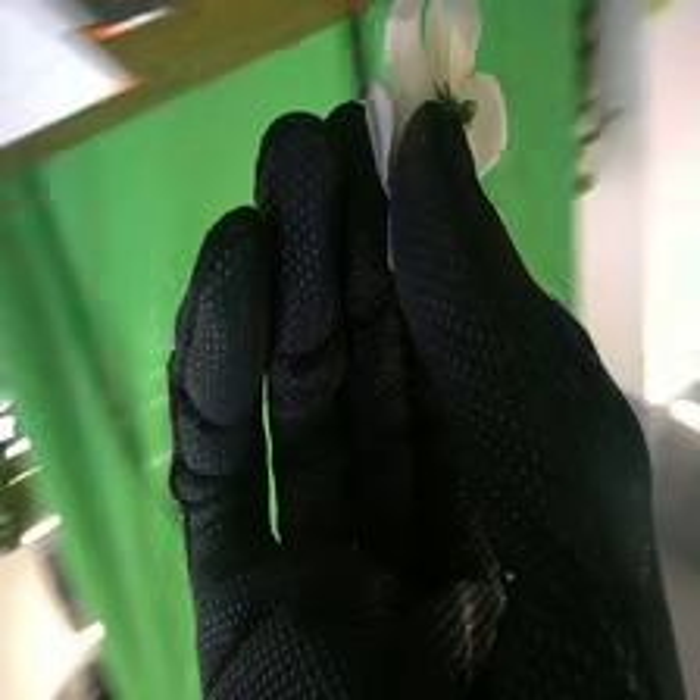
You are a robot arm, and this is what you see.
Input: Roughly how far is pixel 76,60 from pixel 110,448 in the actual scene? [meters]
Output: 1.173 m.
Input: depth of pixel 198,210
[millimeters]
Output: 1136 mm.
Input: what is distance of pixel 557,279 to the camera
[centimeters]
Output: 144.8 cm.
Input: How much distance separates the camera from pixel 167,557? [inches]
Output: 49.3 in.
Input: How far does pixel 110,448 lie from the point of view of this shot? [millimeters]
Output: 1161 mm.
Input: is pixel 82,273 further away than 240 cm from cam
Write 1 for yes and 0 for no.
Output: 0
